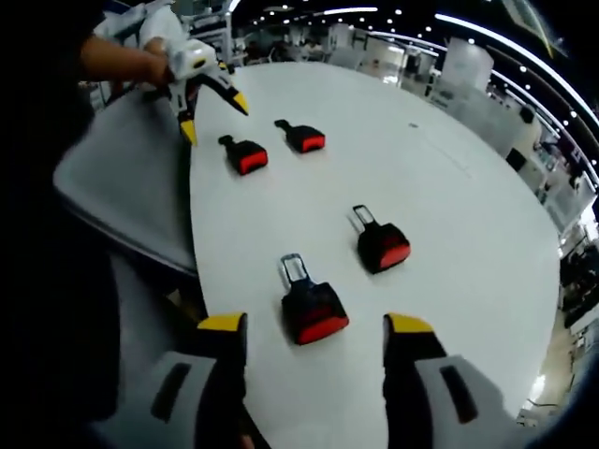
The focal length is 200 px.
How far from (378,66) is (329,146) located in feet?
18.636

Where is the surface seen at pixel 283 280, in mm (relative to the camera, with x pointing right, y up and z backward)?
(-23, -51, -196)

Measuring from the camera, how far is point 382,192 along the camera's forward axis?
0.933ft

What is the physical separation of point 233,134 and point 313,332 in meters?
0.403

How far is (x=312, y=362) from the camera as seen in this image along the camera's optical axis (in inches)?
5.87

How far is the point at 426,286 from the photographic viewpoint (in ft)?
0.645

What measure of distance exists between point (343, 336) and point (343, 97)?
0.716 meters

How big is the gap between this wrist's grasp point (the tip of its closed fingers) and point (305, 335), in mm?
32

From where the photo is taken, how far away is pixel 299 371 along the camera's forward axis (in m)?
0.143

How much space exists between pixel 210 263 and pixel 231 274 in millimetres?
30

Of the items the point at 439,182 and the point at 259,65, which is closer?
the point at 439,182

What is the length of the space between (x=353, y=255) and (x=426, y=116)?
30.44 inches

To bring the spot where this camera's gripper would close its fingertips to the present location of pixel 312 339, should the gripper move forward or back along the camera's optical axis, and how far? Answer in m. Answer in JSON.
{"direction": "forward", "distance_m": 0.024}

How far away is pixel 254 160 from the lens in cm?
27.8

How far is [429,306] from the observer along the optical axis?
18.2 centimetres

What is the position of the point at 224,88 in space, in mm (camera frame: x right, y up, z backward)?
(-142, 245, -258)

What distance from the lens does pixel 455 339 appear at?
155 millimetres

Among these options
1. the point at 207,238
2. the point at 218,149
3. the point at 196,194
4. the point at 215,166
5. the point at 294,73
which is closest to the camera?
the point at 207,238

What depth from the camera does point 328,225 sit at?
240 millimetres

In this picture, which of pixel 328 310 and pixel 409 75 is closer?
pixel 328 310

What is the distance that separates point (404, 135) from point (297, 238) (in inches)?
16.92

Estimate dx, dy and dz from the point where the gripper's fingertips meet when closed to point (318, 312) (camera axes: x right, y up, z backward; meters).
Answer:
(0.007, -0.007, -0.027)

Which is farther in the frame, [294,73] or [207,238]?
[294,73]

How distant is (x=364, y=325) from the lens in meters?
0.171

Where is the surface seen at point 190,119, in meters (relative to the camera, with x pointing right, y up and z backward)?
(-0.204, 0.195, -0.267)

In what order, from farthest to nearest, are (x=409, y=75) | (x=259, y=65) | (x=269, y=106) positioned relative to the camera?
(x=409, y=75)
(x=259, y=65)
(x=269, y=106)

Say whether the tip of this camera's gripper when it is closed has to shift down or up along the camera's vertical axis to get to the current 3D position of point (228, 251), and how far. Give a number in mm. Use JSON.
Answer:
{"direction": "up", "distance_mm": 38}
